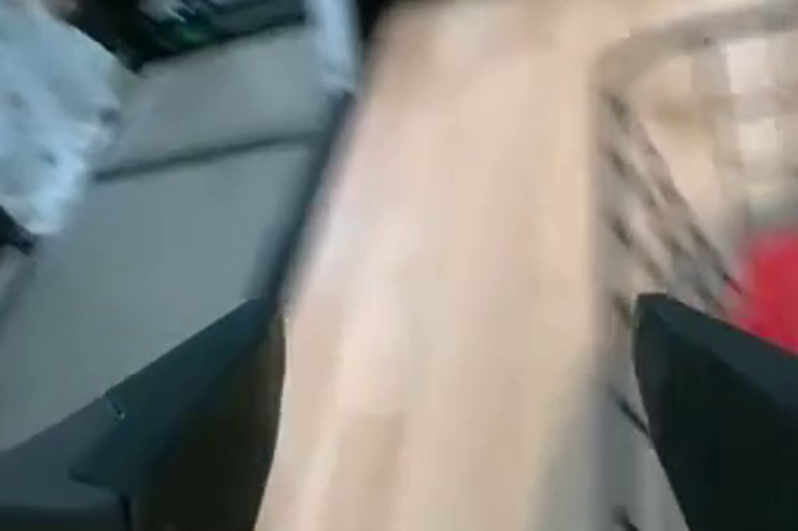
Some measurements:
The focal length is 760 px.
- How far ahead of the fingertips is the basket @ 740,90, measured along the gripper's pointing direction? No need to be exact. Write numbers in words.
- thirty centimetres
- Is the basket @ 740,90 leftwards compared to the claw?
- no
